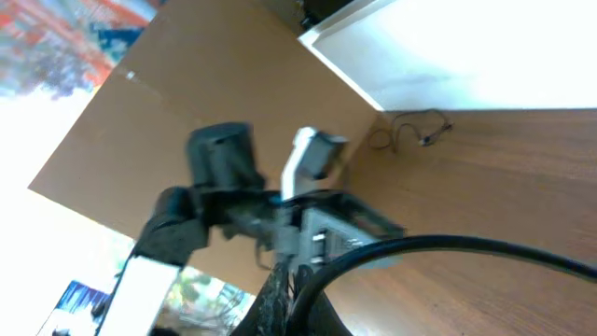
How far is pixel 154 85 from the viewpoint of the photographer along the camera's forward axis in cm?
84.9

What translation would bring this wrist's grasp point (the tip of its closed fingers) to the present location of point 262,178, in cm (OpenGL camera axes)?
(-3.7, 2.3, -24.5)

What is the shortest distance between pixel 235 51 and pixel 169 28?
0.190m

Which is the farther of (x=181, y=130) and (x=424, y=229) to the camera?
(x=181, y=130)

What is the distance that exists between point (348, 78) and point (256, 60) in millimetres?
323

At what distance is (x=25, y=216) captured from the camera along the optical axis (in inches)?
80.70

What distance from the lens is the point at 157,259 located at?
0.318 meters

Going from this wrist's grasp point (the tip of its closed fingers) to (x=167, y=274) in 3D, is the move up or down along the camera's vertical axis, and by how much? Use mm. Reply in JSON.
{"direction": "down", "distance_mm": 82}

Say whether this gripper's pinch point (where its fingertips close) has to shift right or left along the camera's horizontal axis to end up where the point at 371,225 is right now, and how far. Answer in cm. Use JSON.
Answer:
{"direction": "right", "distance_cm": 7.6}

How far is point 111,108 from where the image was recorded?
82.2 centimetres

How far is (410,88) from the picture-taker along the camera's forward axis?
869mm

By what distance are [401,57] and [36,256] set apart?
2.642 m

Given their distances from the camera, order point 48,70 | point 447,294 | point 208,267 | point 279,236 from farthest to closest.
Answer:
point 48,70, point 208,267, point 447,294, point 279,236

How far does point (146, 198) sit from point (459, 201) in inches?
32.83

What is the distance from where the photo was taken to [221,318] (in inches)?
101.35

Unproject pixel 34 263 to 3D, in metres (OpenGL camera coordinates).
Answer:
(-1.840, -0.673, -2.107)

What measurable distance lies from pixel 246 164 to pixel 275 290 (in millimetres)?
250

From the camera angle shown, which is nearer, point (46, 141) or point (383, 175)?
point (383, 175)

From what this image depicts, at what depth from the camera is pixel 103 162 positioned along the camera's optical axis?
836 millimetres

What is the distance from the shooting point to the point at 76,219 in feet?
7.090

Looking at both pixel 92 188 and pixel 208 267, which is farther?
pixel 208 267

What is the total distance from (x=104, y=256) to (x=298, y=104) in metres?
2.114

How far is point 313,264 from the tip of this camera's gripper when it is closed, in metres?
0.176

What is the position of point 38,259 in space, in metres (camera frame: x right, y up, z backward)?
(-1.814, -0.649, -2.114)

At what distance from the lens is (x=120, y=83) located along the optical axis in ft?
2.695

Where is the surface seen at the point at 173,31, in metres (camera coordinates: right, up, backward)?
(-0.343, 0.384, -0.846)

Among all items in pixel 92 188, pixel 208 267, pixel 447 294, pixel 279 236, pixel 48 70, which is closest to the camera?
pixel 279 236
